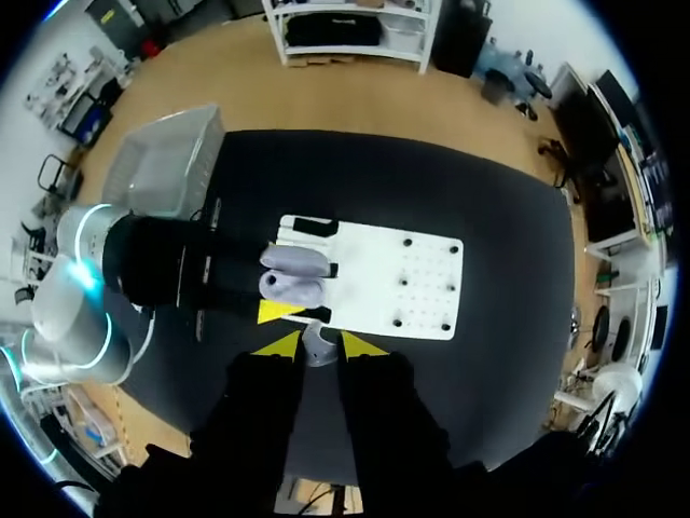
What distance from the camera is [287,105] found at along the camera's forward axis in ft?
4.387

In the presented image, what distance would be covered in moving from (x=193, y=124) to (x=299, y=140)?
257 mm

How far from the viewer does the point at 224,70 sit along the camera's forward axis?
1507 millimetres

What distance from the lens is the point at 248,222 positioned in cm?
36.8

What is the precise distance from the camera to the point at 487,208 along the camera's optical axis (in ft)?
1.125

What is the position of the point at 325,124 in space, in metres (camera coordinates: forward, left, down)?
(1.280, 0.031, -0.802)

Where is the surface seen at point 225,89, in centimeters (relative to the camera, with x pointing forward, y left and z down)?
(143.9, 89.4, -140.1)

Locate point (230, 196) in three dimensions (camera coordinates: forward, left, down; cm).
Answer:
(38.1, 18.2, -10.1)

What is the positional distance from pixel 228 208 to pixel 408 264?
0.319 m

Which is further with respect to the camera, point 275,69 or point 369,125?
point 275,69

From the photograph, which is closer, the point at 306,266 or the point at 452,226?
the point at 306,266

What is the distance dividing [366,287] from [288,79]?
1807 millimetres

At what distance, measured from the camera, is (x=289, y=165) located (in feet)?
1.258

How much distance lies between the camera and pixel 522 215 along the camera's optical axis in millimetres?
335

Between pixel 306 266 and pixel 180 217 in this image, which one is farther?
pixel 180 217

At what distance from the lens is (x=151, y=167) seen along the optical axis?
1.407ft

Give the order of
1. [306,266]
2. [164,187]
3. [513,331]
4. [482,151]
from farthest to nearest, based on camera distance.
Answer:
[482,151] > [164,187] > [513,331] > [306,266]

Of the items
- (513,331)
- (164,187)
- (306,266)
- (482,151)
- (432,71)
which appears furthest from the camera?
(432,71)

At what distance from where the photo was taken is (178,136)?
16.28 inches

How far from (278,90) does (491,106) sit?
1733mm

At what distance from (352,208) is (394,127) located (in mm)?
1195

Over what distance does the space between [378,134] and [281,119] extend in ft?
2.114

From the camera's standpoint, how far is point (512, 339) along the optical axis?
0.296 meters
